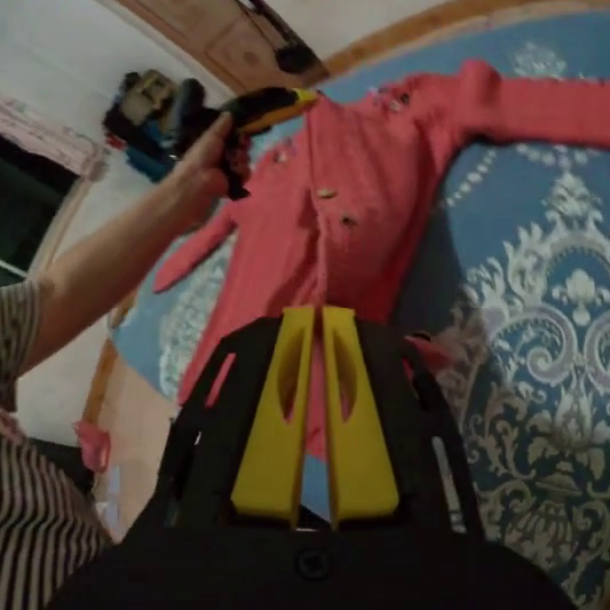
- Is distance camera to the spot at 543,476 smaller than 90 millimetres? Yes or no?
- no
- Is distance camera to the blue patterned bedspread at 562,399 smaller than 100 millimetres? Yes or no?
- no
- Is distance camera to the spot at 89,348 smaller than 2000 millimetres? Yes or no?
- no
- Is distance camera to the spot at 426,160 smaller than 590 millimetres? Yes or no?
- yes
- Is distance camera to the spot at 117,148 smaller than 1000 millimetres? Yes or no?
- no
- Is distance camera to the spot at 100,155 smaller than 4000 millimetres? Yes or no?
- yes
